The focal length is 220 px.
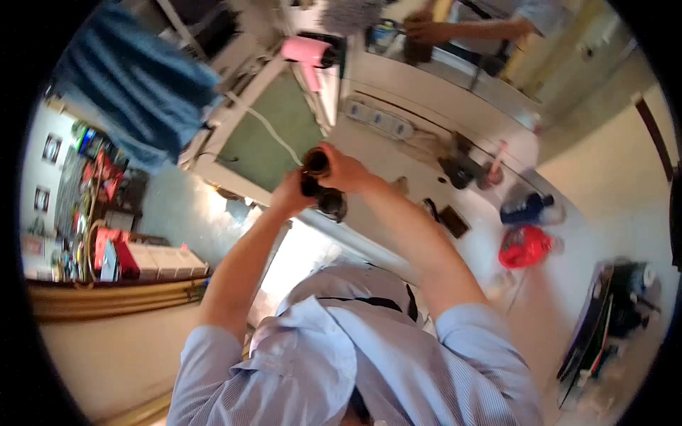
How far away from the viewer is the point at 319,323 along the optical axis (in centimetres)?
26.4

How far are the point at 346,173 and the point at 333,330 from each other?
293 mm

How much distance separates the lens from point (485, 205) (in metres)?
0.653

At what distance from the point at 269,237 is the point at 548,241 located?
0.634 m

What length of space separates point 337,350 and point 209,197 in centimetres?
169.6

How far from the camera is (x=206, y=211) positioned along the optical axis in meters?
1.466

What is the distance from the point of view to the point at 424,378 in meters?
0.156

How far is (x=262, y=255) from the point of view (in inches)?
14.05

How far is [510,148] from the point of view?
1.633 feet

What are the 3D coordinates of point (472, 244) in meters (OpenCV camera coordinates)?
(0.416, 0.095, 0.686)

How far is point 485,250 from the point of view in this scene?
2.080ft

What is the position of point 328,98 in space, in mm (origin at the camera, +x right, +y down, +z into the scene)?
(-88, -411, 675)

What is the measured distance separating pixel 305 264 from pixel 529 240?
1.162 m

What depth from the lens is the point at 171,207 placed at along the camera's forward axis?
58.67 inches

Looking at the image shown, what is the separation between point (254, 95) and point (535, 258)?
2.820 feet

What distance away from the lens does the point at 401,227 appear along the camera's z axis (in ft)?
1.128

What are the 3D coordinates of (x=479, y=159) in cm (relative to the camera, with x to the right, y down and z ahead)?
(38.4, -17.8, 57.4)

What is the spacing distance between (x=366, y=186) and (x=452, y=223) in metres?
0.474
